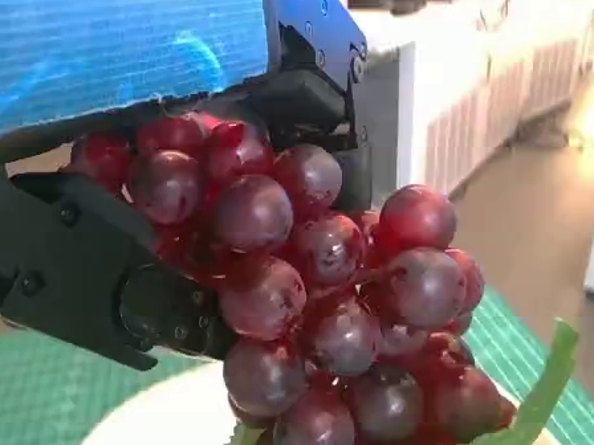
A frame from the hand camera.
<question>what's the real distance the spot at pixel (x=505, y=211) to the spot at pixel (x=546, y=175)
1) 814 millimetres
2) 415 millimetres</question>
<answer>2) 415 millimetres</answer>
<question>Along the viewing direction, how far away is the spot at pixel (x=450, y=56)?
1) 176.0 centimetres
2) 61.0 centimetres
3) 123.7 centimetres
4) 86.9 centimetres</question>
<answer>1) 176.0 centimetres</answer>
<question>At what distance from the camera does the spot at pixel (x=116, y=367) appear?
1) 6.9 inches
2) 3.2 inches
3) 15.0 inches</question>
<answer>3) 15.0 inches</answer>
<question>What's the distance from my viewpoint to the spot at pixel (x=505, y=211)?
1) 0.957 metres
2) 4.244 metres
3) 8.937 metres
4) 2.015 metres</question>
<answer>4) 2.015 metres</answer>
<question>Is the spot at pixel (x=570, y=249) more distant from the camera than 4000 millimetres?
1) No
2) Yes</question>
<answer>1) No</answer>
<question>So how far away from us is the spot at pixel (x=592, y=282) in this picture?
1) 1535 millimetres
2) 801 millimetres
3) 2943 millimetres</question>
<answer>1) 1535 millimetres</answer>
